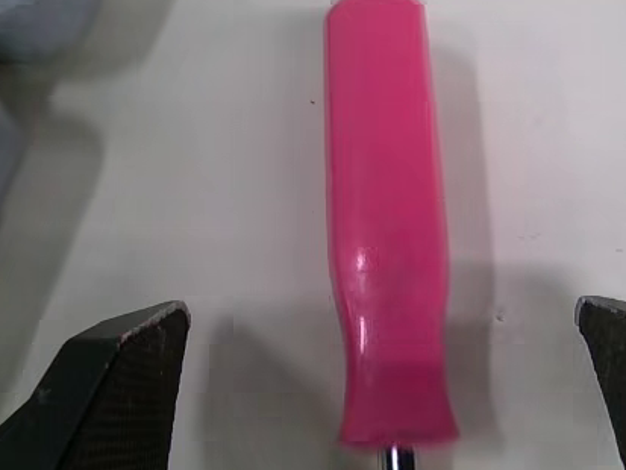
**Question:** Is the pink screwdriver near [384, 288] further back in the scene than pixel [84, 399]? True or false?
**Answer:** True.

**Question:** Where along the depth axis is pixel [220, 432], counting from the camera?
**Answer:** 10.3 cm.

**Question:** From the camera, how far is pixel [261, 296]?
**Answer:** 11.3 cm.

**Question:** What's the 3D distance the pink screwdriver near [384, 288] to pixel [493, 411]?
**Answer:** 3.1 cm.

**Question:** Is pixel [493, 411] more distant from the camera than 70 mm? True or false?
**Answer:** True.

